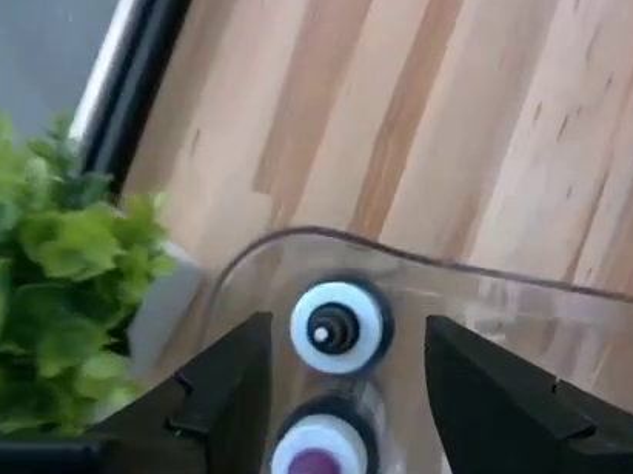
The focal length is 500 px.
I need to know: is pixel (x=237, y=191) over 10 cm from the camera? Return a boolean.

True

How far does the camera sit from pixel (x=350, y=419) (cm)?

15.2 cm

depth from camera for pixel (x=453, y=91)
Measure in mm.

251 mm

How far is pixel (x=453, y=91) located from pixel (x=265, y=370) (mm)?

204 mm

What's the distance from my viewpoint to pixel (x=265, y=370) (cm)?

8.9 cm

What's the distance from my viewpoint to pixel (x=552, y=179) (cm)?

23.7 cm

